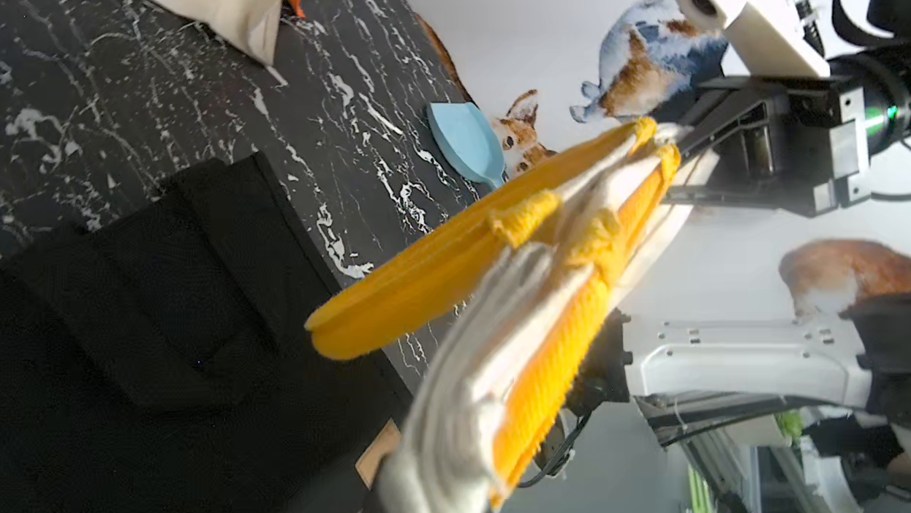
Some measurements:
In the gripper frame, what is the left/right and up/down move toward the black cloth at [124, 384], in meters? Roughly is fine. left by 0.19 m / down by 0.14 m
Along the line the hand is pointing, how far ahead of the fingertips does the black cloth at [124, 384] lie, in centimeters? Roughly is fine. about 16 cm
